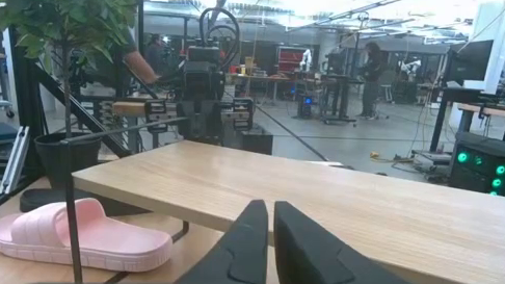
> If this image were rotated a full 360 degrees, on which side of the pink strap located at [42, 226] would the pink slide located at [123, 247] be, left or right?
right
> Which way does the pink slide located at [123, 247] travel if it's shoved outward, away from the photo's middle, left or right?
left
